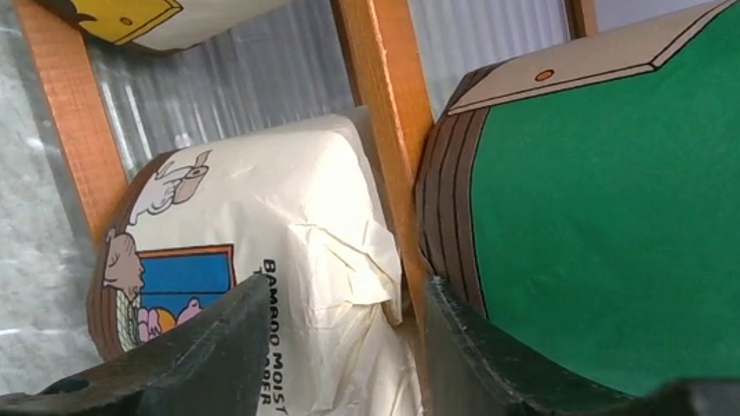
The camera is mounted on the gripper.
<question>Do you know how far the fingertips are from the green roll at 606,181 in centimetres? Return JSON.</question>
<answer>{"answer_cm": 7.2}</answer>
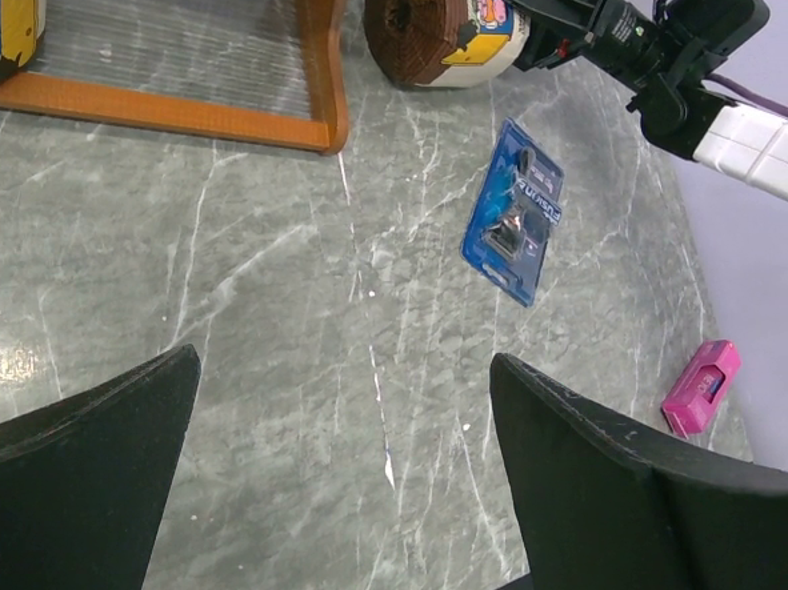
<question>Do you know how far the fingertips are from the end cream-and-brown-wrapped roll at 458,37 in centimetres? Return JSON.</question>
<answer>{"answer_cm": 37.4}</answer>
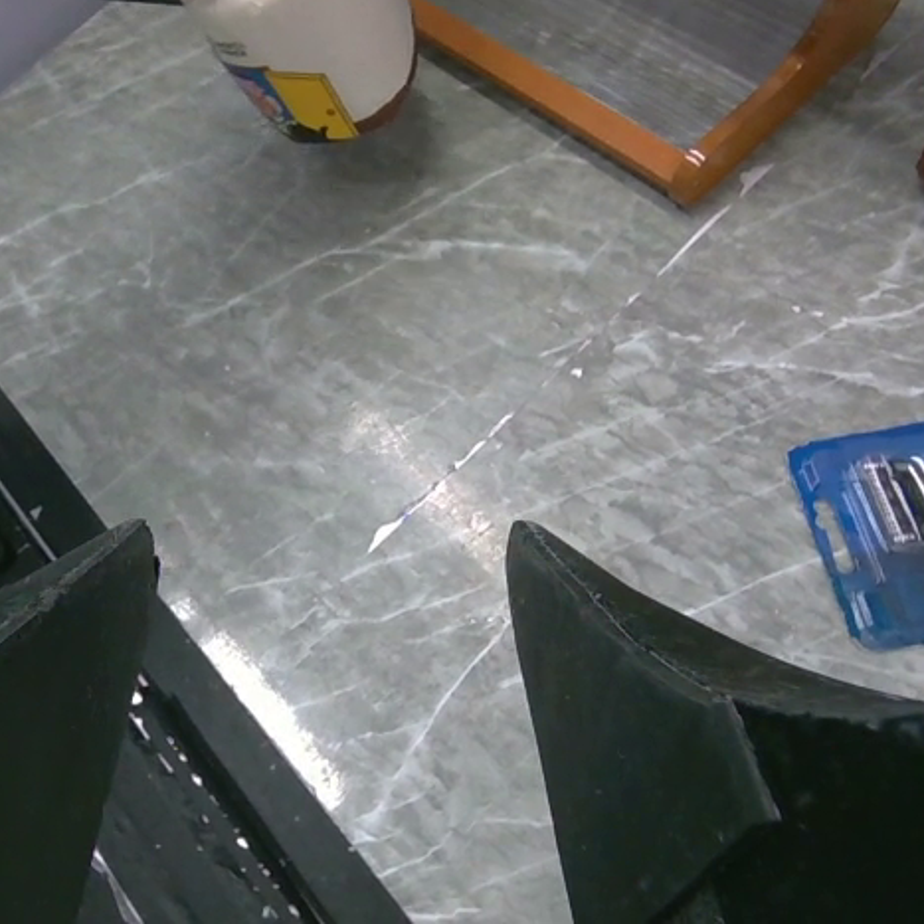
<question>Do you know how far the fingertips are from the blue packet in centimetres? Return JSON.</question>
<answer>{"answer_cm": 33.7}</answer>
